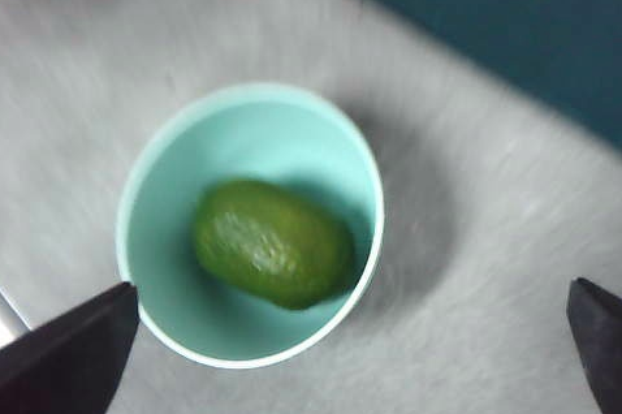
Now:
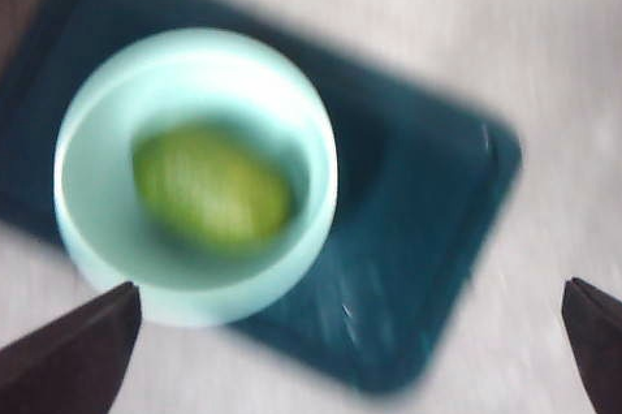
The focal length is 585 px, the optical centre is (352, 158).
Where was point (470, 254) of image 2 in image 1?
out of view
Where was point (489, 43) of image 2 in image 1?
out of view
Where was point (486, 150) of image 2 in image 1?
out of view
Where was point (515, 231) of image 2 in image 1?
out of view
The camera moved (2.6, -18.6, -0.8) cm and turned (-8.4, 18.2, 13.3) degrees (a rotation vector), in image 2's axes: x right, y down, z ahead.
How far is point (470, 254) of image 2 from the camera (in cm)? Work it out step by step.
Same point in image 1: out of view, so can't triangulate
Estimated depth ~ 30.2 cm
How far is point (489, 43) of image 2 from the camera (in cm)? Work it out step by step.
Same point in image 1: out of view, so can't triangulate
Estimated depth ~ 31.7 cm
